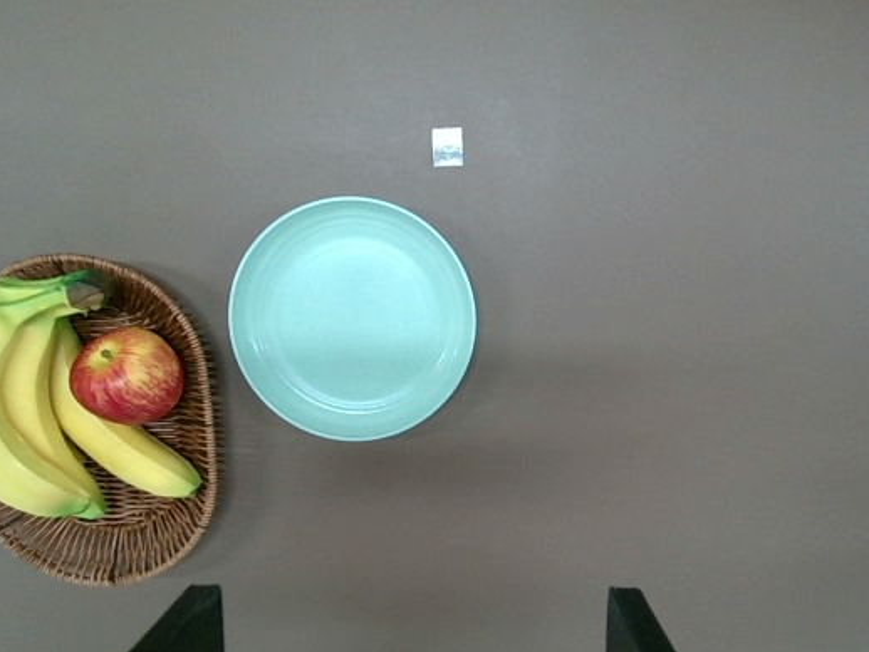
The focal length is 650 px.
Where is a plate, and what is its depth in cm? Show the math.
Position in the image: (349, 297)
Edge pixels: (228, 318), (475, 318)
Size in pixels = 475 - 228 = 247 px
True size: about 19.7 cm
Distance from the camera = focal length * true size / size in pixels = 650 * 19.7 / 247 = 51.8 cm
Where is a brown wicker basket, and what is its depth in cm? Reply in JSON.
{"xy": [145, 533], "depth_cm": 55.9}
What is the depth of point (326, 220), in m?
0.52
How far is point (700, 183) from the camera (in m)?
0.53
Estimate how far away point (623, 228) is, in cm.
53.7
